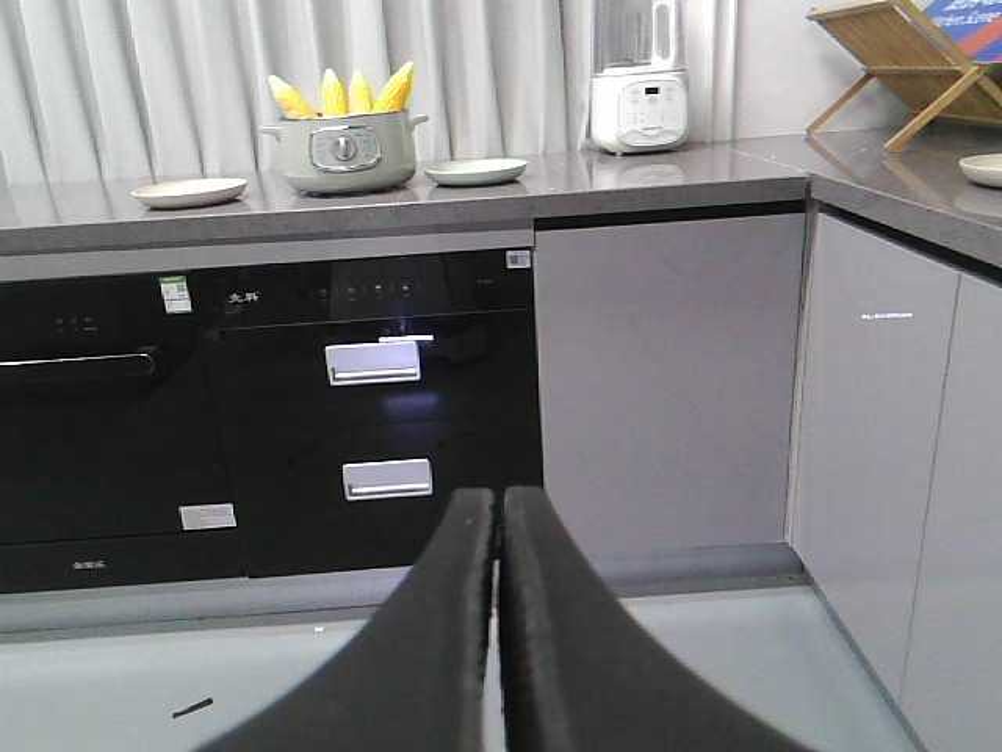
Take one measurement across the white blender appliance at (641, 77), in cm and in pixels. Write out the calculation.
Real size ≈ 20.3 cm
Endpoints: (592, 77), (688, 77)
Size in pixels = 688 - 592 = 96 px
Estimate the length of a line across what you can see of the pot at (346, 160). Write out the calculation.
Real size ≈ 12.6 cm
Endpoints: (343, 116), (349, 191)
Size in pixels = √((349 - 343)² + (191 - 116)²) = 75 px
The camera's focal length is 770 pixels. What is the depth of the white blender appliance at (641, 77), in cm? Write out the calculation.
Distance from the camera = focal length × real size / size in pixels = 770 × 20.3 / 96 = 162.8 cm
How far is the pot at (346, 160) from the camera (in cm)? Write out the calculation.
Distance from the camera = focal length × real size / size in pixels = 770 × 12.6 / 75 = 129.4 cm
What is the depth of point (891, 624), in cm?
112.0
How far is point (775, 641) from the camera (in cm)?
140.4
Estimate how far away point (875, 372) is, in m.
1.12
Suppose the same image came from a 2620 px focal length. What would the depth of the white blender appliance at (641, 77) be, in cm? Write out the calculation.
Distance from the camera = focal length × real size / size in pixels = 2620 × 20.3 / 96 = 554.0 cm
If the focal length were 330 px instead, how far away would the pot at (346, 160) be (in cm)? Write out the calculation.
Distance from the camera = focal length × real size / size in pixels = 330 × 12.6 / 75 = 55.4 cm
